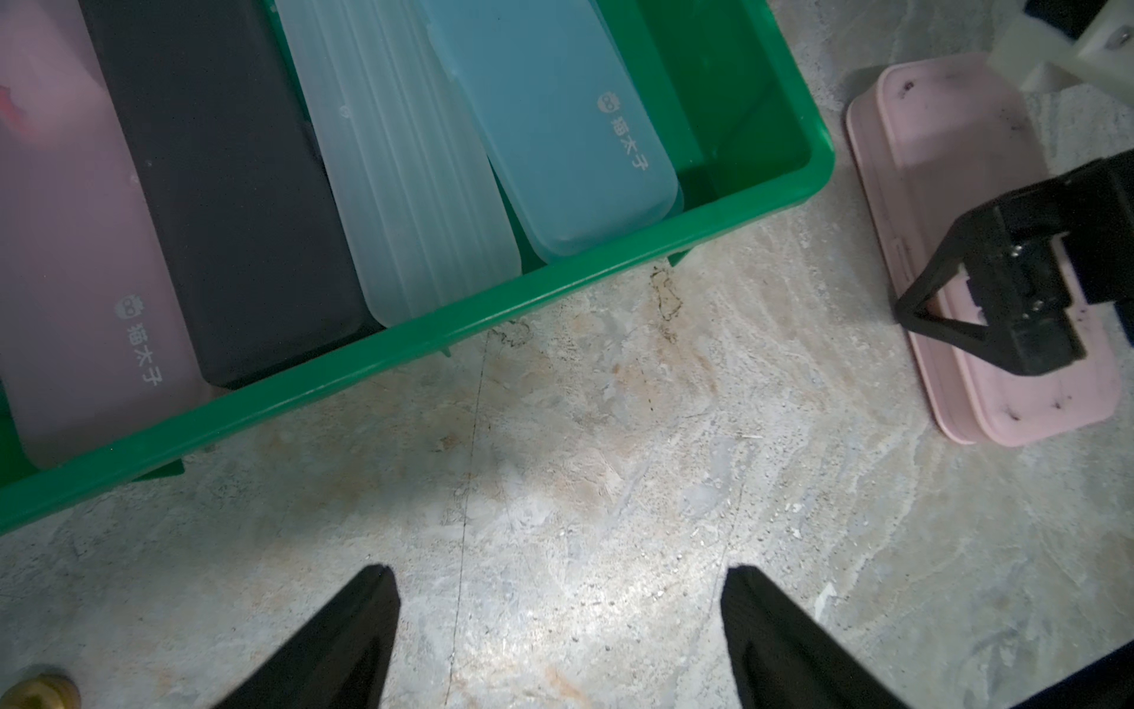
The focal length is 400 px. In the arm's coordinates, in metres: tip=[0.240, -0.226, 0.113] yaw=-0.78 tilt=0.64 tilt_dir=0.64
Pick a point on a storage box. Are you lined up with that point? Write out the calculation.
Storage box: pixel (429, 331)
Going straight down, the gripper lands at: (538, 499)
Gap right in the picture ~ -0.043 m
Gap up in the picture ~ 0.067 m
Picture right, in the arm's axes = (cos(yaw), sin(yaw)) = (cos(-0.78), sin(-0.78)) = (0.711, -0.703)
Picture up, in the arm's axes = (-sin(yaw), cos(yaw)) = (0.703, 0.711)
Move = gap right * picture right + gap up * picture up = -0.043 * (0.711, -0.703) + 0.067 * (0.703, 0.711) = (0.017, 0.078) m
Target = tip + move = (0.240, -0.226) + (0.017, 0.078) = (0.257, -0.148) m
Length of the move = sqrt(0.017**2 + 0.078**2) = 0.080 m
Lined up (within 0.02 m)? 0.080 >= 0.02, so no
